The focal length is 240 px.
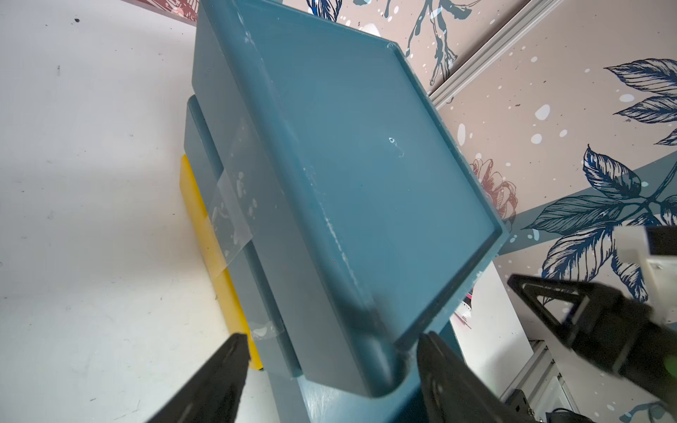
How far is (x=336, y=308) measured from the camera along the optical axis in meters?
0.106

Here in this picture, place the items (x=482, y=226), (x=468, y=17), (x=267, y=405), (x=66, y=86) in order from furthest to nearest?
(x=468, y=17), (x=66, y=86), (x=267, y=405), (x=482, y=226)

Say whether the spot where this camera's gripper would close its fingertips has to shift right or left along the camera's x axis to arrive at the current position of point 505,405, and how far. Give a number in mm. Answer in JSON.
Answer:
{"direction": "right", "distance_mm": 44}

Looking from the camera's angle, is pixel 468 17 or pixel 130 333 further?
pixel 468 17

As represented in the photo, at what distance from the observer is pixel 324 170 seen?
0.127m

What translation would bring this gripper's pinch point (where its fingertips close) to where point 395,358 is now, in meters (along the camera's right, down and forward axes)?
(0.027, 0.012, 0.009)

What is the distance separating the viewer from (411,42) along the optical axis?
25.89 inches

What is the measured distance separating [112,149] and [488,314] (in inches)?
28.06

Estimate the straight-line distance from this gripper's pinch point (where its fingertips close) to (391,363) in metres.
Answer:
0.029

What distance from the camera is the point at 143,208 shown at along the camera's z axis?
0.266 metres

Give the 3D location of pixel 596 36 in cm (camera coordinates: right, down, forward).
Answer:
(59.9, -36.4, 54.0)

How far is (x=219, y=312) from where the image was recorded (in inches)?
10.43

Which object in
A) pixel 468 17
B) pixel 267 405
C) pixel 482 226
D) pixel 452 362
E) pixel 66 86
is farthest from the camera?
pixel 468 17

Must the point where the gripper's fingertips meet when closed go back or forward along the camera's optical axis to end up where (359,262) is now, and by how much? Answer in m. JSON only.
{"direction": "forward", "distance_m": 0.023}

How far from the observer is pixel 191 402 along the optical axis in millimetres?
61

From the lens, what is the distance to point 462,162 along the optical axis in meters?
0.223

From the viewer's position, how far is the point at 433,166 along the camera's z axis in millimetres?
197

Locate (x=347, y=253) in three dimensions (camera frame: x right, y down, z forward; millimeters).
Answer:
(6, 21, 115)

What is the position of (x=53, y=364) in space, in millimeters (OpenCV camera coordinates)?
(-227, 119, 192)

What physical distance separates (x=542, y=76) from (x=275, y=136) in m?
0.814

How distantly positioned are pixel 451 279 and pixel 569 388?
2.596 feet

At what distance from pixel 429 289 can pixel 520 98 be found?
768mm

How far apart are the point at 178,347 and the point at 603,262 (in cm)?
83.7

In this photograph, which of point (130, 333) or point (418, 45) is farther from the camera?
point (418, 45)

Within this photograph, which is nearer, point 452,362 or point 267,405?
point 452,362

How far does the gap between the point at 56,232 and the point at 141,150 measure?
11.3 cm

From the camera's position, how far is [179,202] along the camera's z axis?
0.947ft
